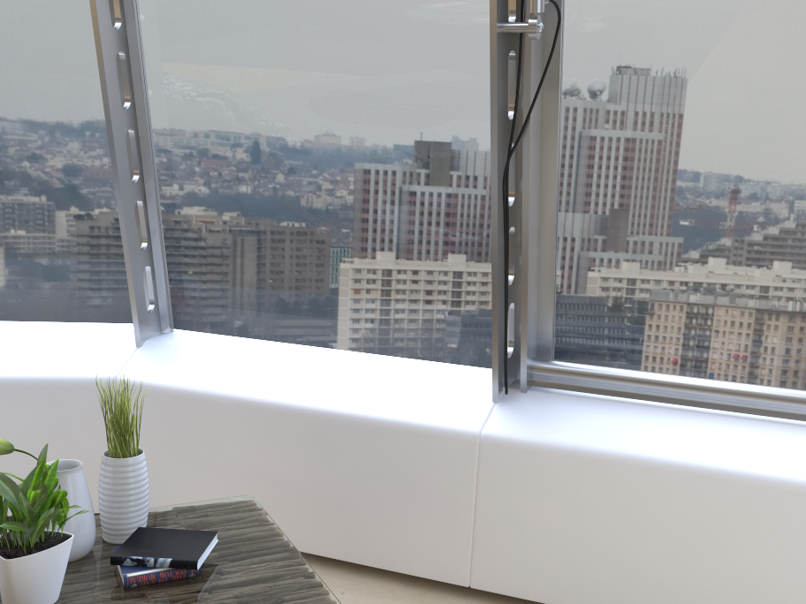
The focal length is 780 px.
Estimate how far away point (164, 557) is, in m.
2.026
